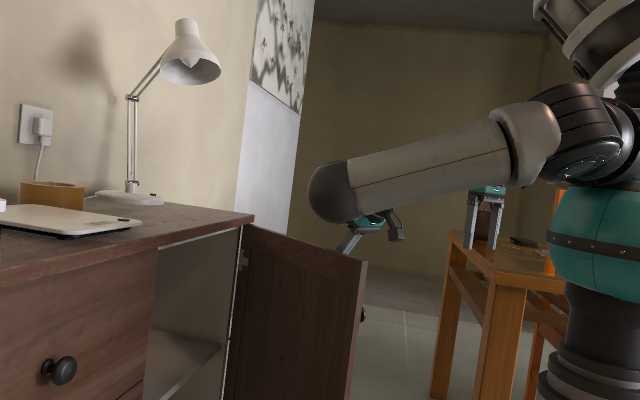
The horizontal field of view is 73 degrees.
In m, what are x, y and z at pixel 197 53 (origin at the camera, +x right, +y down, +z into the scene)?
(-0.267, -0.319, 0.941)

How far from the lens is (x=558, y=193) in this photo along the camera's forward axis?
1904 mm

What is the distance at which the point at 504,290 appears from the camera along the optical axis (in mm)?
1066

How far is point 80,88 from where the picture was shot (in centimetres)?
106.8

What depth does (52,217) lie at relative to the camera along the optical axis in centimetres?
64.9

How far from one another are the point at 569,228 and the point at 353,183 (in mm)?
307

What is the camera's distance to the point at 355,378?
2043 mm

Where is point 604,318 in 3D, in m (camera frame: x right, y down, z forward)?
(0.396, 0.165, 0.601)

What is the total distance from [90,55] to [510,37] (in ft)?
14.215

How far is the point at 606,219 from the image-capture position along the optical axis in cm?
55.7

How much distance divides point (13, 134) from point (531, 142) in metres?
0.973

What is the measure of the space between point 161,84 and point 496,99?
3857 mm

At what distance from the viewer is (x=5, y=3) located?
845 millimetres

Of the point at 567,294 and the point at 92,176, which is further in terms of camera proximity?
the point at 92,176

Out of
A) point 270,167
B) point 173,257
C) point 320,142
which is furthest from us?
point 320,142

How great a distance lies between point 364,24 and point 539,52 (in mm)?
1795

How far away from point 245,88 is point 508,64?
330.7 centimetres

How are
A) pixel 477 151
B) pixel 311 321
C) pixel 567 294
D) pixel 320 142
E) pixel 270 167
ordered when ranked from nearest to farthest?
pixel 477 151 < pixel 567 294 < pixel 311 321 < pixel 270 167 < pixel 320 142

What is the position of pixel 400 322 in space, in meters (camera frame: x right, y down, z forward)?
(0.552, 0.840, 2.961)

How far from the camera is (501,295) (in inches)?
42.05

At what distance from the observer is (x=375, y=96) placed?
15.197 ft

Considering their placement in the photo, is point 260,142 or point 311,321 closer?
point 311,321

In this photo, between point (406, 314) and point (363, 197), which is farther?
point (406, 314)
